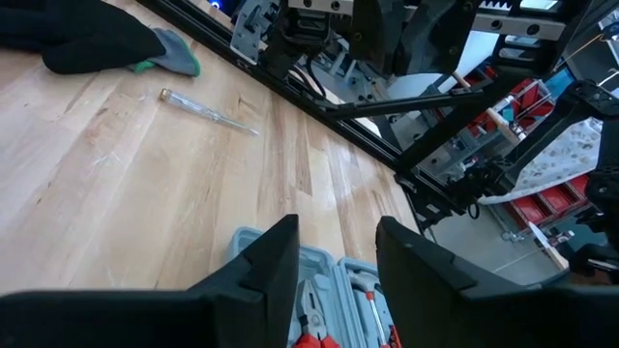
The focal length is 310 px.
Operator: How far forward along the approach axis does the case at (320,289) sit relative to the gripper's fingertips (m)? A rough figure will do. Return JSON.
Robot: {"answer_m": 0.16}
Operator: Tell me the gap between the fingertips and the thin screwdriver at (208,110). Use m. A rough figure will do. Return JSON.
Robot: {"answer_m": 0.33}
